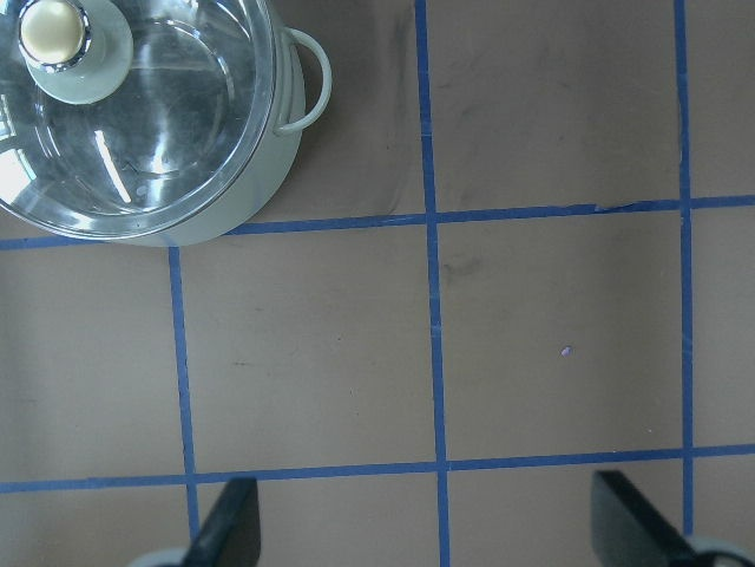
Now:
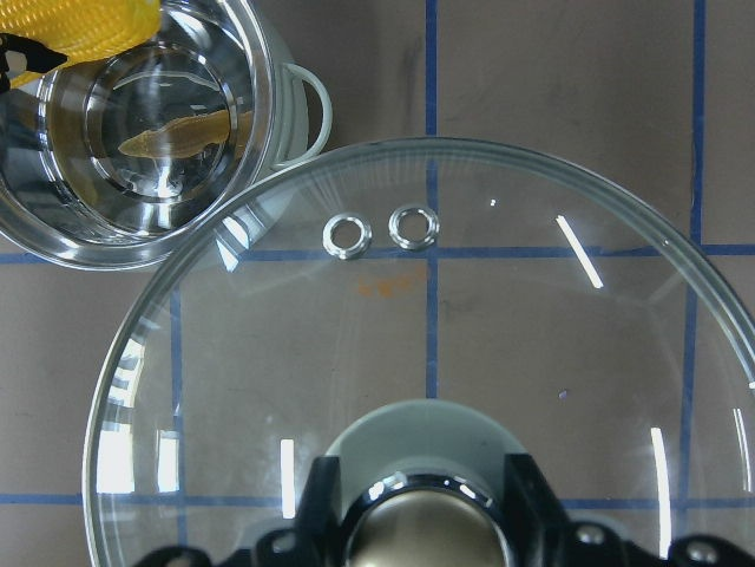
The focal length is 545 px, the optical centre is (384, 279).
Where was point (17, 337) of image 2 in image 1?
[18, 323]
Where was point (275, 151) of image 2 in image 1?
[277, 115]
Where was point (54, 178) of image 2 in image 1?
[51, 155]
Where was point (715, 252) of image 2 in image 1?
[706, 205]
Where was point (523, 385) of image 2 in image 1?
[526, 345]
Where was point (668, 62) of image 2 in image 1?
[651, 22]
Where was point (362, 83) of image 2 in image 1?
[355, 54]
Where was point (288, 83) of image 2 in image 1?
[287, 47]
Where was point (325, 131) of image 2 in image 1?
[325, 95]
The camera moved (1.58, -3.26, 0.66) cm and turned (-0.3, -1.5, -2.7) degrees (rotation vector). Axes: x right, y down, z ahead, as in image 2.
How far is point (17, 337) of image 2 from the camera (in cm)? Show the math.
In image 1: (18, 323)
Lens distortion: small
Corrected for the turn = (18, 323) rotated by (0.3, 1.5, 2.7) degrees = (37, 303)
Disparity in y = 303 - 337 = -34 px
Pixels from centre = 303 - 279 = 24 px
Depth = (focal length * move down - pixels from centre * move ahead) / disparity = (545 * (-3.26) - 24 * 0.66) / (-34) = (-1776.7 - 15.84) / (-34) = -1792.54 / (-34) = 52.7 cm
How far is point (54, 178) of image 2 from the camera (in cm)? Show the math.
In image 1: (51, 155)
Lens distortion: small
Corrected for the turn = (51, 155) rotated by (0.3, 1.5, 2.7) degrees = (76, 139)
Disparity in y = 139 - 178 = -39 px
Pixels from centre = 139 - 279 = -140 px
Depth = (focal length * move down - pixels from centre * move ahead) / disparity = (545 * (-3.26) - (-140) * 0.66) / (-39) = (-1776.7 - (-92.4)) / (-39) = -1684.3 / (-39) = 43.2 cm
